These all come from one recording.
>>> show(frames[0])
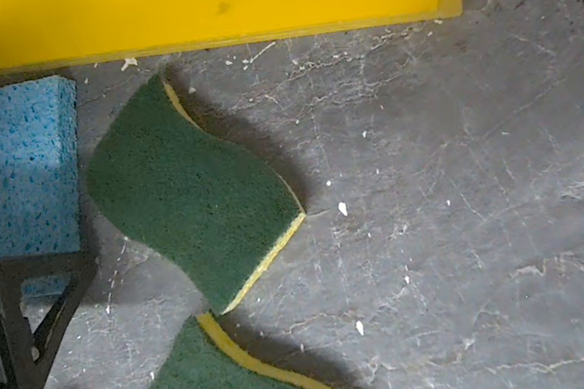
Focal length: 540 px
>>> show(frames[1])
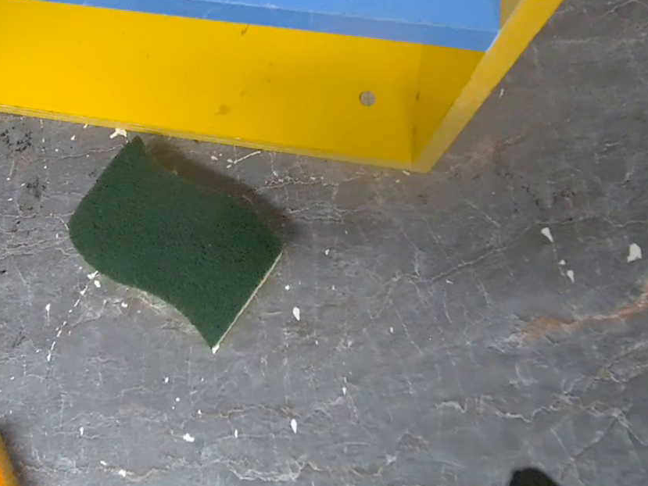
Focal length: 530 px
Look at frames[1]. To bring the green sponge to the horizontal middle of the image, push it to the right.
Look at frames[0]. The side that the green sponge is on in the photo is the left.
